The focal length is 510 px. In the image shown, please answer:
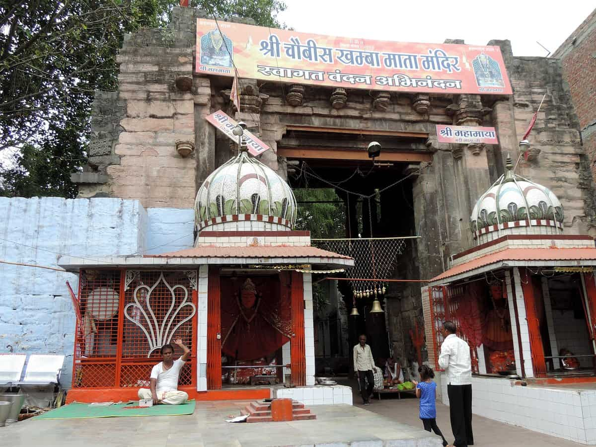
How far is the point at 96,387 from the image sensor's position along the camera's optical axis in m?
8.11

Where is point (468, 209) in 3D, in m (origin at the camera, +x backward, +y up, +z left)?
(-12.80, 0.34, -4.27)

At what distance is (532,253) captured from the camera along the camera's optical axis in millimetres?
9312

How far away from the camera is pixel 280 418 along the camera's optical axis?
6312 millimetres

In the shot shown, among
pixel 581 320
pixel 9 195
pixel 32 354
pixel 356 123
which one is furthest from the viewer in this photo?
pixel 9 195

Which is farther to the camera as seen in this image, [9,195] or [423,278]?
[9,195]

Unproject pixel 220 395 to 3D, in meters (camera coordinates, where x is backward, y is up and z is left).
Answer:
(-8.29, -2.79, 1.25)

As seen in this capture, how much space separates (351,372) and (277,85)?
9.90m

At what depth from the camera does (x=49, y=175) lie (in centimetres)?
1698

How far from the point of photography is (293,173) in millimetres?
14109

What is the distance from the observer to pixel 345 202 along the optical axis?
1848 centimetres

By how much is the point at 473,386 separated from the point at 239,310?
480cm

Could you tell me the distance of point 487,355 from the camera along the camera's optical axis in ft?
34.5

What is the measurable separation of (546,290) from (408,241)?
503cm

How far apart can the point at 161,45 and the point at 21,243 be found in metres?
5.66

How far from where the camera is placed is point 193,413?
7.00m

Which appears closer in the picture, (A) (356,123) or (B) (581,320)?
(B) (581,320)

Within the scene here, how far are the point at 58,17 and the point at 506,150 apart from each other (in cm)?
1270

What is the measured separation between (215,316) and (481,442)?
14.7 feet

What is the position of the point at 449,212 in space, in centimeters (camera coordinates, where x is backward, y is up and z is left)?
(-1301, 27, -386)

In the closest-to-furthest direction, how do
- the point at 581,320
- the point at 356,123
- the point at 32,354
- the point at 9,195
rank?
the point at 32,354
the point at 581,320
the point at 356,123
the point at 9,195

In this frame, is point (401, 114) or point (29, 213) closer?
point (29, 213)

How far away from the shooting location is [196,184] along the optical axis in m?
11.4
